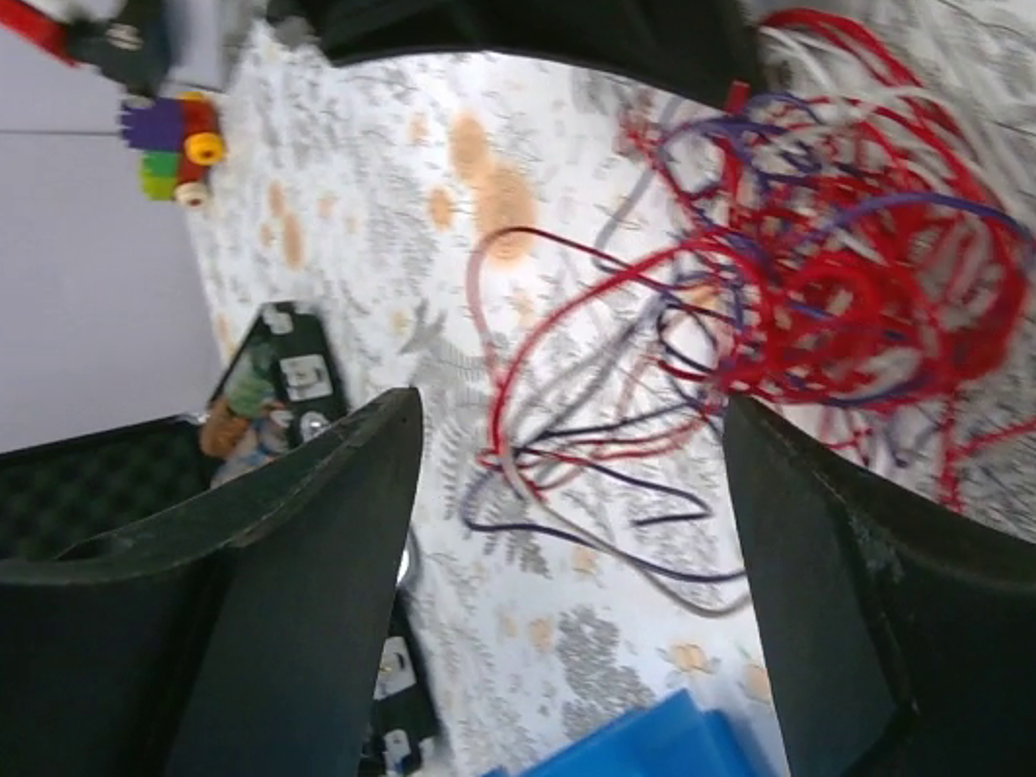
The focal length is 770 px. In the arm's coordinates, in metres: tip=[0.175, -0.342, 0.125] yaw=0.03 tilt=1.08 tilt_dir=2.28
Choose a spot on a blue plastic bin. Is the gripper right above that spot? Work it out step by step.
Blue plastic bin: pixel (666, 739)
Spot straight below the gripper: (800, 363)
Error right in the picture ≈ -0.040 m
Error up in the picture ≈ -0.127 m
Picture right, in the arm's axes = (cos(yaw), sin(yaw)) = (cos(0.03), sin(0.03)) = (1.000, 0.030)
Picture up, in the arm's axes = (-sin(yaw), cos(yaw)) = (-0.030, 1.000)
Move = error right × picture right + error up × picture up = -0.040 × (1.000, 0.030) + (-0.127) × (-0.030, 1.000) = (-0.036, -0.128) m
Goal = tip + move = (0.175, -0.342) + (-0.036, -0.128) = (0.139, -0.470) m
Length of the move = √((-0.036)² + (-0.128)²) = 0.133 m
Lined up (within 0.02 m)? 0.133 ≥ 0.02, so no
